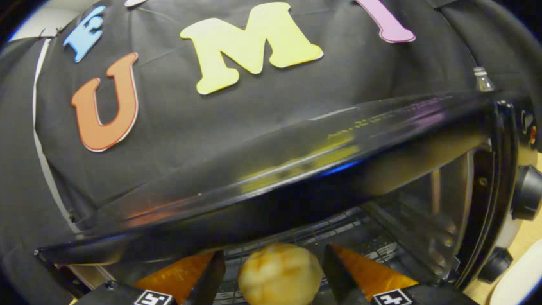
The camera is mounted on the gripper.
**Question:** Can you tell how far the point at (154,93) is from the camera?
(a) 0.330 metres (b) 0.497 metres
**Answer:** (b)

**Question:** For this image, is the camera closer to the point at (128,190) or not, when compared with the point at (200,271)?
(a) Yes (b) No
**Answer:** (b)

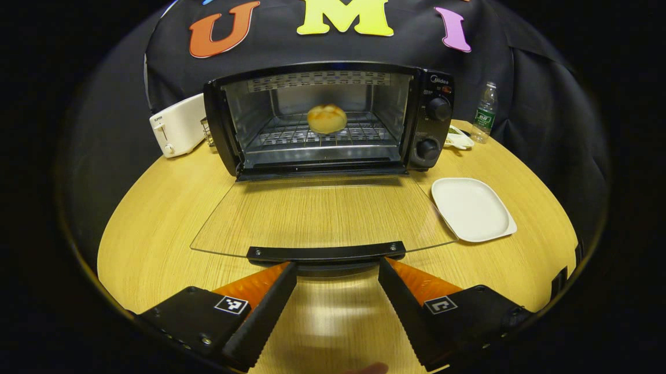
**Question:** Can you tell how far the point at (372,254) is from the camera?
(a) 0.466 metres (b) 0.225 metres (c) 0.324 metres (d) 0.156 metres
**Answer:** (d)

